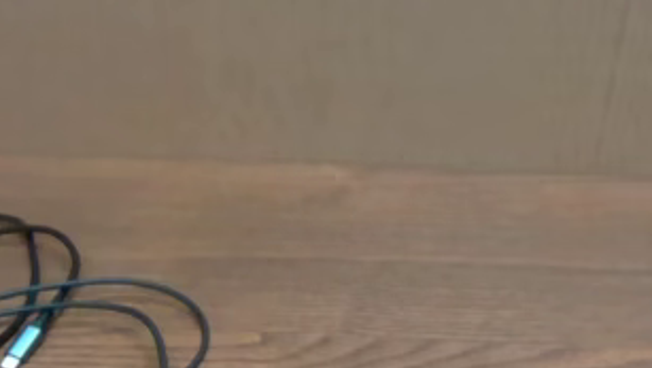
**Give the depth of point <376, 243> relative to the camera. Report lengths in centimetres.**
49.7 cm.

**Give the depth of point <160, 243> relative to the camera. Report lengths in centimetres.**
50.4 cm.

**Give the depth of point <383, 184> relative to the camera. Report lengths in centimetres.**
59.1 cm.

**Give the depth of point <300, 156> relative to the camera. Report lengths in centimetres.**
63.4 cm.

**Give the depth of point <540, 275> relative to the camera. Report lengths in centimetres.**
45.1 cm.

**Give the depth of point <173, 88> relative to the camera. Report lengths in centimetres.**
62.5 cm.

